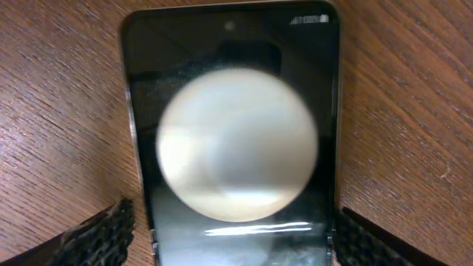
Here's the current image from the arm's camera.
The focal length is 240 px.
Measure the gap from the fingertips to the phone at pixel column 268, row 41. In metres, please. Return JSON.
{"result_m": 0.068}
